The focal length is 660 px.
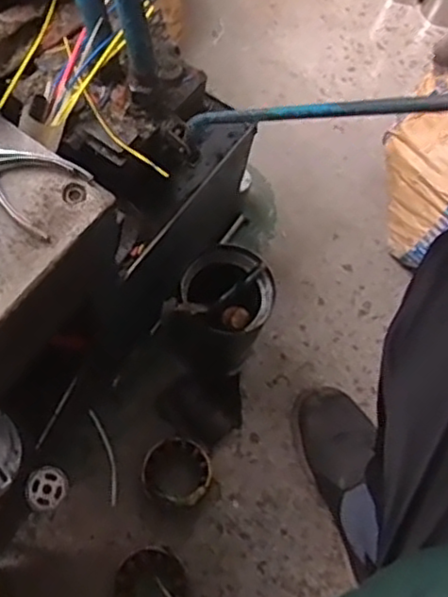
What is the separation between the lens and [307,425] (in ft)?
2.961

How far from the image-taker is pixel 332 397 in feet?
3.057

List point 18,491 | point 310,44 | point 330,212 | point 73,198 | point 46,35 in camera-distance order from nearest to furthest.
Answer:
1. point 73,198
2. point 46,35
3. point 18,491
4. point 330,212
5. point 310,44

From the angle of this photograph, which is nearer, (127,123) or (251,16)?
(127,123)

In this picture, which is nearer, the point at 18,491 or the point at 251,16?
the point at 18,491

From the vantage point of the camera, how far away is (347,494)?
84.4cm

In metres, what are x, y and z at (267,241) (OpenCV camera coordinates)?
(0.067, -0.093, 1.049)

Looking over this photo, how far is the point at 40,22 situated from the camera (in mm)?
720

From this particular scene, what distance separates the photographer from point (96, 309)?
928 millimetres

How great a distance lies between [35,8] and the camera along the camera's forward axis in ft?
2.366

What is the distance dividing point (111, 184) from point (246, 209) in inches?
14.97

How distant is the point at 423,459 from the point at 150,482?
411mm

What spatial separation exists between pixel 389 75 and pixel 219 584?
2.957ft

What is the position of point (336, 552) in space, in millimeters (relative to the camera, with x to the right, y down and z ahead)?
(136, 308, 889)

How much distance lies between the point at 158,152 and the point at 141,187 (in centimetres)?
5.0

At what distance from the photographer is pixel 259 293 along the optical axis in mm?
860

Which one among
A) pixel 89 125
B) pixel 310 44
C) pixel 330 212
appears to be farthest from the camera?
pixel 310 44

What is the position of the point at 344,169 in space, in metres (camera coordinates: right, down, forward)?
(0.199, -0.217, 1.097)

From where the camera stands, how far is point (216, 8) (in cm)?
124.4

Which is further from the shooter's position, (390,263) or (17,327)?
(390,263)

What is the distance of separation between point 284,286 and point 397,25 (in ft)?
2.092

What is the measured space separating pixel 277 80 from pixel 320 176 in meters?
0.212

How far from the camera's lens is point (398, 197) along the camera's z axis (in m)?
1.034
